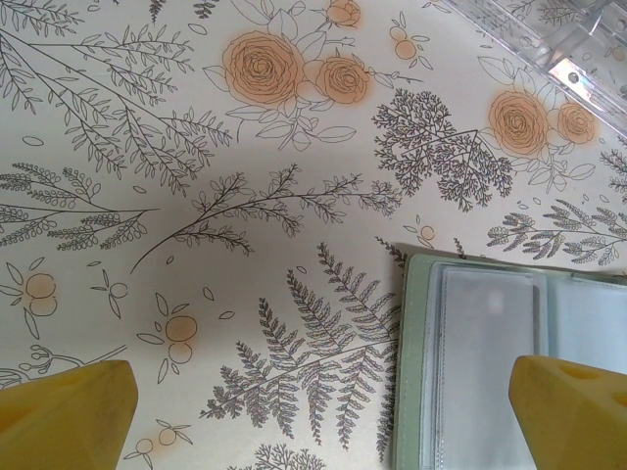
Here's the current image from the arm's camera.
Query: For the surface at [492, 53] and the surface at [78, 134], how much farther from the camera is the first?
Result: About 57 millimetres.
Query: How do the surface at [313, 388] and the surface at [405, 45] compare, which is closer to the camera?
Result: The surface at [313, 388].
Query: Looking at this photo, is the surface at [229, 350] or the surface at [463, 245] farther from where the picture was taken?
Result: The surface at [463, 245].
